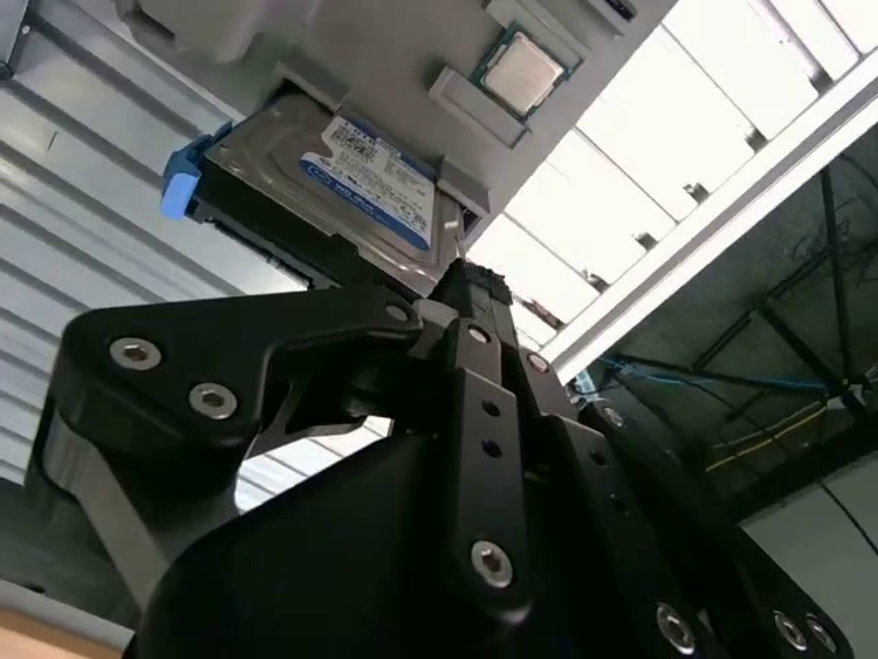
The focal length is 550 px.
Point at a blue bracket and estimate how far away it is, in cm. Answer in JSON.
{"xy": [181, 175], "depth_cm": 16.3}
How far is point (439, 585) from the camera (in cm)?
6.1
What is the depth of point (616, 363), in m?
1.389
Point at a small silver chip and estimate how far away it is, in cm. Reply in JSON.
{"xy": [523, 74], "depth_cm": 27.5}
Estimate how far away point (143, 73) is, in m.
0.295
